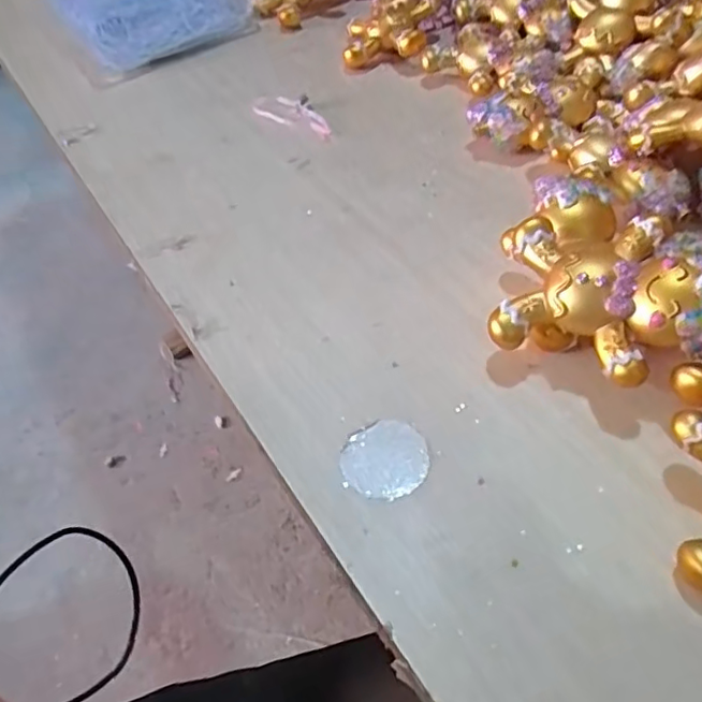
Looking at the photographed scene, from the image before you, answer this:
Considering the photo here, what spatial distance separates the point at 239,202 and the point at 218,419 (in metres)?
0.787

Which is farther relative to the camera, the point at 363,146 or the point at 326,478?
the point at 363,146

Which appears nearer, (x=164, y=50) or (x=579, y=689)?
(x=579, y=689)

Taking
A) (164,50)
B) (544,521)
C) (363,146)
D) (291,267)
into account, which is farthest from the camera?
(164,50)

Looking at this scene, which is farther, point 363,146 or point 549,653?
point 363,146

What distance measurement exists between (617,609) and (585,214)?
227 mm

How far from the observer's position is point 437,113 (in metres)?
0.546

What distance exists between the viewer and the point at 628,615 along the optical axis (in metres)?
0.263

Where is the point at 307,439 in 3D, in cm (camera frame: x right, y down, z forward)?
(-2.3, 4.7, 33.4)

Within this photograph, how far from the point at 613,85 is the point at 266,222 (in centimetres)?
28.9

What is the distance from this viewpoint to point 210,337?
38.7cm

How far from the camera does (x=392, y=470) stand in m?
0.317

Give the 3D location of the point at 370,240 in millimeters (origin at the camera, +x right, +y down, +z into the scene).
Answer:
(14, -76, 437)

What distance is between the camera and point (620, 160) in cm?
42.4

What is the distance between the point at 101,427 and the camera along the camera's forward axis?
4.030 feet

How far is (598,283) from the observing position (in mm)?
320

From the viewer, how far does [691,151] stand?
425mm

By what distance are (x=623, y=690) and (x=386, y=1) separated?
63.9 centimetres

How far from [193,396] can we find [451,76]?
0.861 metres

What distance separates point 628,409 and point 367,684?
269 mm

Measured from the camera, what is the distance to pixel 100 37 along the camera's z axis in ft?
2.207

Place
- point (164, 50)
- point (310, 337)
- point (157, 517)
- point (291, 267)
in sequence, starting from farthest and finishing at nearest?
point (157, 517)
point (164, 50)
point (291, 267)
point (310, 337)

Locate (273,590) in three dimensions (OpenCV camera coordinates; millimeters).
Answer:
(-125, 384, 1016)
